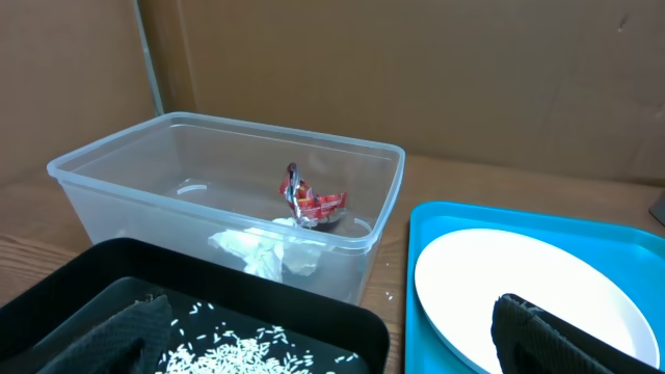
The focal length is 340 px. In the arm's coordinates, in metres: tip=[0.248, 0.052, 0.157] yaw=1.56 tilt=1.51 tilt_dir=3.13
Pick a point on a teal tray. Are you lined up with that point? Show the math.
Teal tray: at (617, 248)
Spot straight below the gripper: below the image
Offset right in the image ≈ 0.344 m
Offset up in the image ≈ 0.242 m
Image right, in the arm's axes = (cos(yaw), sin(yaw)) = (cos(1.56), sin(1.56)) = (0.011, 1.000)
Image up, in the arm's axes = (-sin(yaw), cos(yaw)) = (-1.000, 0.011)
Move = offset right × image right + offset up × image up = 0.344 × (0.011, 1.000) + 0.242 × (-1.000, 0.011) = (-0.238, 0.347) m
Goal = tip + move = (0.248, 0.052) + (-0.238, 0.347) = (0.010, 0.399) m
Distance to move = √((-0.238)² + 0.347²) = 0.421 m
Lined up (within 0.02 m)? 0.421 ≥ 0.02, so no
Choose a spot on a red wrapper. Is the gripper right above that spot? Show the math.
Red wrapper: at (317, 208)
Spot straight below the gripper: below the image
Offset right in the image ≈ -0.009 m
Offset up in the image ≈ 0.223 m
Image right, in the arm's axes = (cos(yaw), sin(yaw)) = (cos(1.56), sin(1.56)) = (0.011, 1.000)
Image up, in the arm's axes = (-sin(yaw), cos(yaw)) = (-1.000, 0.011)
Move = offset right × image right + offset up × image up = -0.009 × (0.011, 1.000) + 0.223 × (-1.000, 0.011) = (-0.223, -0.007) m
Goal = tip + move = (0.248, 0.052) + (-0.223, -0.007) = (0.025, 0.045) m
Distance to move = √((-0.223)² + (-0.007)²) = 0.223 m
Lined up (within 0.02 m)? 0.223 ≥ 0.02, so no
